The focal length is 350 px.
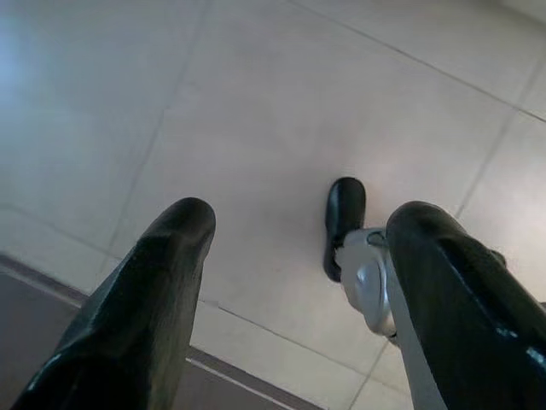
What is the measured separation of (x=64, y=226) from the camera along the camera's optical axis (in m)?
0.678

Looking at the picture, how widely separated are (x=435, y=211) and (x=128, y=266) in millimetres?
76

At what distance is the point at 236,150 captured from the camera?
62.7 cm

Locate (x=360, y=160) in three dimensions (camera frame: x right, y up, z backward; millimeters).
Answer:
(150, 78, -617)

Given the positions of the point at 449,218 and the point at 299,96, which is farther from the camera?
the point at 299,96

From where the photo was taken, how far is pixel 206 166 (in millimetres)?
637

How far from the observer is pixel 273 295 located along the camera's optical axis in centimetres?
66.5

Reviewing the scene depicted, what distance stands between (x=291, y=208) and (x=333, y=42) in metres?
0.297

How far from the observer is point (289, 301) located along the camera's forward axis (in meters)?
0.668

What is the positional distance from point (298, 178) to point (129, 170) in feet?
1.036

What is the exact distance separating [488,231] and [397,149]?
0.228 m

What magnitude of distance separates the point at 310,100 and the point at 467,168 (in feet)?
0.990

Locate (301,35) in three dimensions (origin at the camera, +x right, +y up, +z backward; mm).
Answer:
(44, 289, -595)

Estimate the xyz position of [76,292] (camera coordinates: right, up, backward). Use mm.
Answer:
(-404, -179, -699)

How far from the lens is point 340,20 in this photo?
1.932 feet

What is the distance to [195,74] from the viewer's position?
0.615m

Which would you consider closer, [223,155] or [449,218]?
[449,218]

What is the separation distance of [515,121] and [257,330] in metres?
0.603

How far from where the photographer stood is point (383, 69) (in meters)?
0.595

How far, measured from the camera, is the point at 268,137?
24.39 inches

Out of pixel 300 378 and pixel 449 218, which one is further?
pixel 300 378
